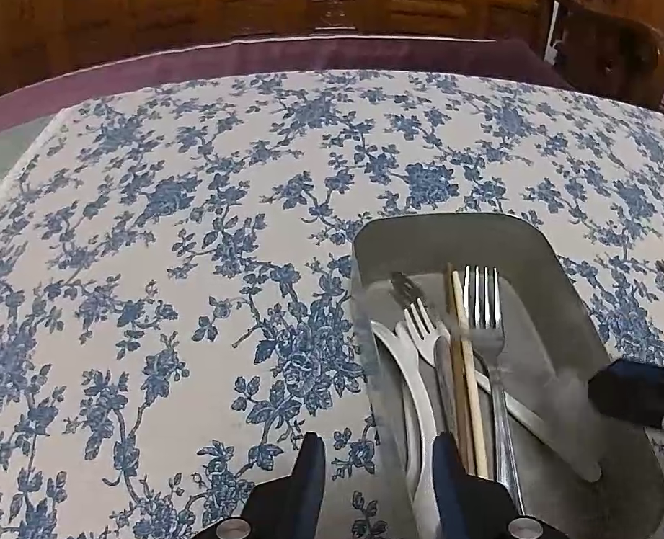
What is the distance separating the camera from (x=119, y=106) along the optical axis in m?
0.527

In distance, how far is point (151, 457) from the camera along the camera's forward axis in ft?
0.704

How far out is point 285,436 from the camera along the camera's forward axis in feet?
0.736

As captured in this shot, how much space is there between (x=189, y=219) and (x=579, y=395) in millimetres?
311

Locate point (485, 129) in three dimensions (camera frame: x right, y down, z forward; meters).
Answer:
(0.167, -0.163, 0.462)

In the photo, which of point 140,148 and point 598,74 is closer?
point 140,148

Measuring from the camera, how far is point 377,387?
9.53 inches

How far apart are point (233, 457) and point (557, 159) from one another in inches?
16.74

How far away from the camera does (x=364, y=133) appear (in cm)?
44.5

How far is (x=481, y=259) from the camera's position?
0.291 meters

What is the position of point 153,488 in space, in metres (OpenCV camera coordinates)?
(-0.099, 0.112, 0.202)

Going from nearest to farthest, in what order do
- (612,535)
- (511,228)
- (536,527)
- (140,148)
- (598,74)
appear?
(536,527) < (612,535) < (511,228) < (140,148) < (598,74)

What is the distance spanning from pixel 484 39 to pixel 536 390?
3.806ft

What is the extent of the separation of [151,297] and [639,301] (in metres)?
0.369

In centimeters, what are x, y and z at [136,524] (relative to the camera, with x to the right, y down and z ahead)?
(-10.7, 12.7, 18.8)

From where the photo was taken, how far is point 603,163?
434mm

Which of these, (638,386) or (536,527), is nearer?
(536,527)

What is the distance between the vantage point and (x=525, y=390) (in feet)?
0.781

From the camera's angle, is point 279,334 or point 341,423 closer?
point 341,423

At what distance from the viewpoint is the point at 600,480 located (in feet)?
0.625

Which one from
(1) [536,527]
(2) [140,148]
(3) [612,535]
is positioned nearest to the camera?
(1) [536,527]

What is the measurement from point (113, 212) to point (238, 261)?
14.7 cm

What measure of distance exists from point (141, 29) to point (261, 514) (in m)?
1.319
